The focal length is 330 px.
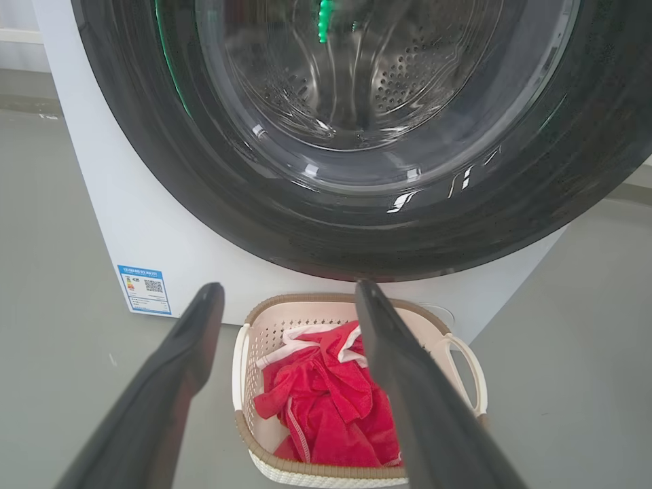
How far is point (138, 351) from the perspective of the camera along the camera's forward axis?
1.638 ft

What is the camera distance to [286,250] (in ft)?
1.297

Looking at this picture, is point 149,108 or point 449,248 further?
point 449,248

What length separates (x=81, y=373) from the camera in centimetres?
45.6

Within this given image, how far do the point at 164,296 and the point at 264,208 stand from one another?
26.4cm

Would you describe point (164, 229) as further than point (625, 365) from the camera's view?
No

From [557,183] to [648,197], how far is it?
4.246ft

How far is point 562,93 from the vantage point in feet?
0.967

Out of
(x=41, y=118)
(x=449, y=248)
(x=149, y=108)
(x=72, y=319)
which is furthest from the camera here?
(x=41, y=118)

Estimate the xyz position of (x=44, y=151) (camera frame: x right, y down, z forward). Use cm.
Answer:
(-77.1, -25.5, 80.3)

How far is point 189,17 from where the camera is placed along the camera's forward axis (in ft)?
0.877

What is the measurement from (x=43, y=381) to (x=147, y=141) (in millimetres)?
411

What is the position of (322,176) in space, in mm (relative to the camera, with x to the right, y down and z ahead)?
(-5, -78, 376)

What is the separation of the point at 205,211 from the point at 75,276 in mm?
411

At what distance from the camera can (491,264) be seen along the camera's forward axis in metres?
0.460

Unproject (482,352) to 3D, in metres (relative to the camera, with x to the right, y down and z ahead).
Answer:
(0.279, 0.194, 0.628)

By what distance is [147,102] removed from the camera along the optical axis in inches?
11.00

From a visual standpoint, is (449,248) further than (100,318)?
No

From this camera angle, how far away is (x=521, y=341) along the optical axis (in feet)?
2.191

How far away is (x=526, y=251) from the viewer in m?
0.446

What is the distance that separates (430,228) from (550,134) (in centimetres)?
13.6

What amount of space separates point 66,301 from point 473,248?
25.32 inches

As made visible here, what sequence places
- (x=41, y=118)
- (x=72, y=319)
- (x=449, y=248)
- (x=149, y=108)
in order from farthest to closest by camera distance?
1. (x=41, y=118)
2. (x=72, y=319)
3. (x=449, y=248)
4. (x=149, y=108)
